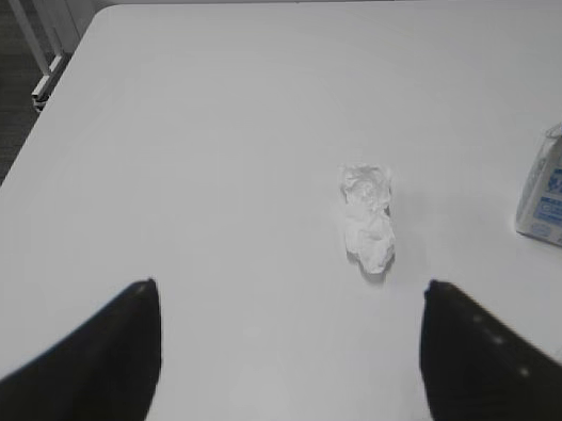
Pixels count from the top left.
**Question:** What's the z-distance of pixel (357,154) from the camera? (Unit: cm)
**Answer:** 50.4

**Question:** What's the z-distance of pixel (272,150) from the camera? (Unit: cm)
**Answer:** 51.0

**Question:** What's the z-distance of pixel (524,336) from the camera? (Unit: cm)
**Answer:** 38.1

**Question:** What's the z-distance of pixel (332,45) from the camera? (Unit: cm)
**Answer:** 62.4

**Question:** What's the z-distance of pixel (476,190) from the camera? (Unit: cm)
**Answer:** 47.0

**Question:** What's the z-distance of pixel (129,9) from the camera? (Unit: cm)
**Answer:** 69.1

